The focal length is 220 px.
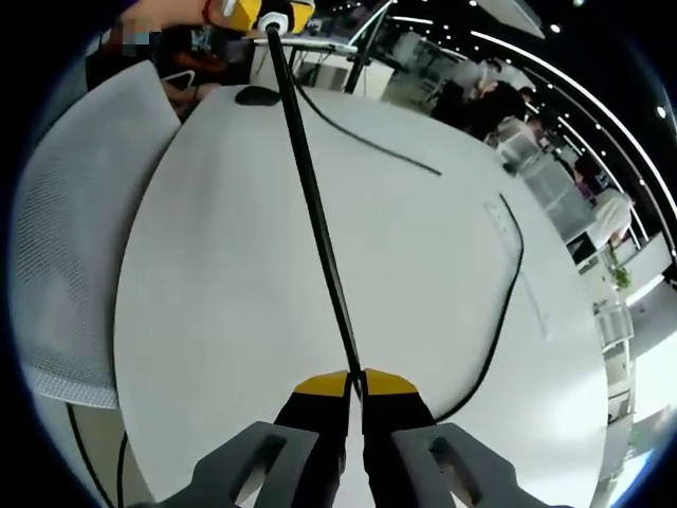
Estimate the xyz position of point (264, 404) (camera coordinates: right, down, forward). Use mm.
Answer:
(-62, 104, 134)

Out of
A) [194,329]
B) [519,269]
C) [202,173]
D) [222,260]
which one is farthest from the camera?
[519,269]

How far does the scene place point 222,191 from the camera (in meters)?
0.217

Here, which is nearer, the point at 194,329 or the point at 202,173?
the point at 194,329

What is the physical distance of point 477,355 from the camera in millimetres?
212

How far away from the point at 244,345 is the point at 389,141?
0.429 metres

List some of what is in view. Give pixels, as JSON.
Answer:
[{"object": "cable", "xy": [317, 222]}, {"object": "gland", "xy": [275, 18]}]

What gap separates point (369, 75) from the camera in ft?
4.577

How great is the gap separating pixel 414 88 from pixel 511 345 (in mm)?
5116

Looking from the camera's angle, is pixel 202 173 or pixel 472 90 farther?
pixel 472 90

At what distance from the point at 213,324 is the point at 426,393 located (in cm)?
19.6

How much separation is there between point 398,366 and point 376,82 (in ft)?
6.900

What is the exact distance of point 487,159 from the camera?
0.627 meters

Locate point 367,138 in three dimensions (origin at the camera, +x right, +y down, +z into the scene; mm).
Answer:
(36, -238, 377)

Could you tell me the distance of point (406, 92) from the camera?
11.215ft

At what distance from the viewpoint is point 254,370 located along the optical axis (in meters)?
0.145

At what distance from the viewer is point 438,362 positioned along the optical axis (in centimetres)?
19.4

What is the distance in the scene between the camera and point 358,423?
5.72 inches
